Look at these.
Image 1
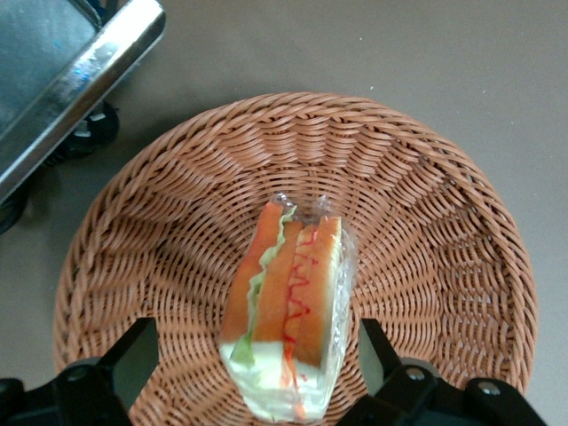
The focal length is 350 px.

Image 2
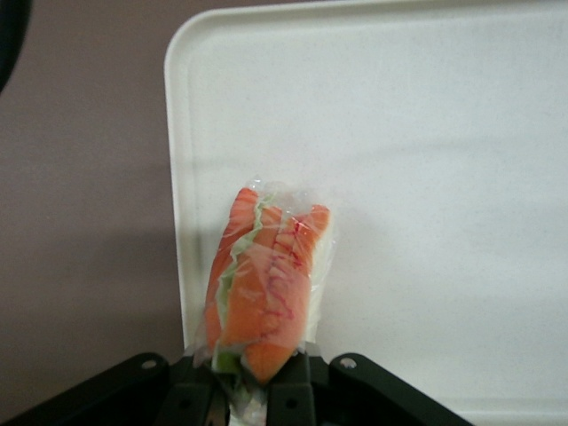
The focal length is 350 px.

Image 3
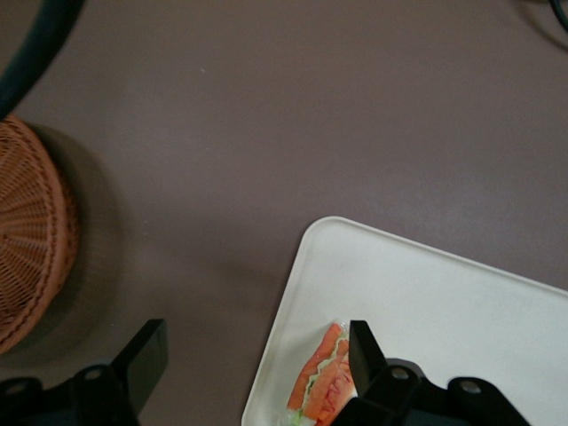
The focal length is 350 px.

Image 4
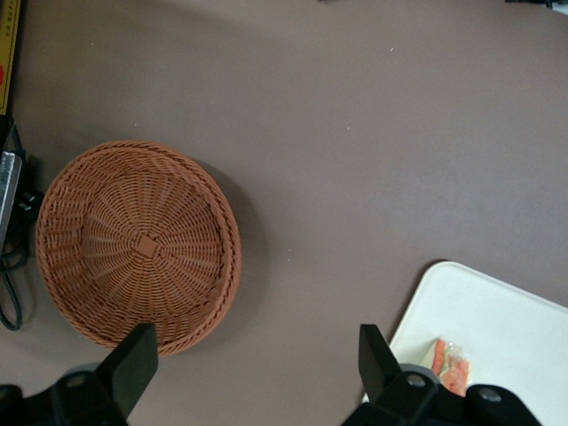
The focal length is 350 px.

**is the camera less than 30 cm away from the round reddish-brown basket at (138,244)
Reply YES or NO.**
NO

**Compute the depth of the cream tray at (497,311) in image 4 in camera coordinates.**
about 45.7 cm

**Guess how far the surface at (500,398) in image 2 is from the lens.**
about 22.1 cm

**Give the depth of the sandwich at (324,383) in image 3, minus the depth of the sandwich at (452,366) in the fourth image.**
-14.6 cm

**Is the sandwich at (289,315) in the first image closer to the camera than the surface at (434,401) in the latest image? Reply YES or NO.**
NO

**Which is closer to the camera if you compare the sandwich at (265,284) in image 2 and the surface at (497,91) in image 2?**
the sandwich at (265,284) in image 2

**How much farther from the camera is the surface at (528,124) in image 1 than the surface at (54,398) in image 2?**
17.1 cm

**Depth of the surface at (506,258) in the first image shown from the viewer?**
about 20.9 cm

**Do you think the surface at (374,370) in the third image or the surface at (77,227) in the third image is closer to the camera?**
the surface at (374,370) in the third image

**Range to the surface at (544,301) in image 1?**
about 27.8 cm

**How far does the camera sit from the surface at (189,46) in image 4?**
about 47.0 cm

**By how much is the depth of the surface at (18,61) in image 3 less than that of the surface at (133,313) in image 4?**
35.1 cm

